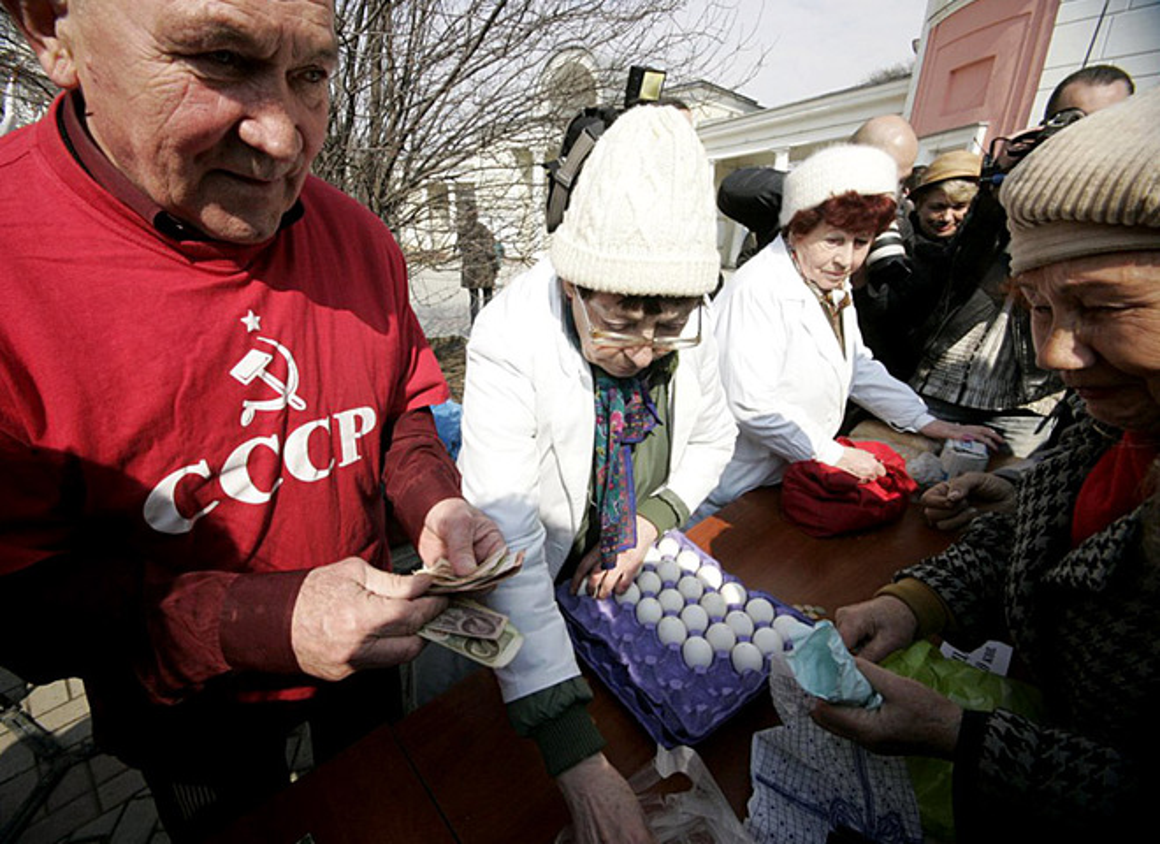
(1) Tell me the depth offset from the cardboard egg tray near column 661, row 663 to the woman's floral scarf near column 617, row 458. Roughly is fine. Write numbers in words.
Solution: One hundred thirty-four millimetres.
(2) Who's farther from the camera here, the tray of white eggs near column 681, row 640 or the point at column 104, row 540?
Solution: The tray of white eggs near column 681, row 640.
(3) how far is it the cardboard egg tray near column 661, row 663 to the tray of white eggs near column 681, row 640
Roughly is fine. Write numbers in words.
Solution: Forty-one millimetres.
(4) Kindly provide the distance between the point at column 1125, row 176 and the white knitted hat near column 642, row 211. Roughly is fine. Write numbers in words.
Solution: Four hundred twenty-two millimetres.
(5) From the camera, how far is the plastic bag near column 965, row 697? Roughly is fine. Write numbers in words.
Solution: Six hundred sixty-two millimetres.
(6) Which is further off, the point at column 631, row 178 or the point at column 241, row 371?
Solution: The point at column 631, row 178.
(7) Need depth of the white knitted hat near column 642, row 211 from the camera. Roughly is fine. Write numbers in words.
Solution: Seven hundred six millimetres.
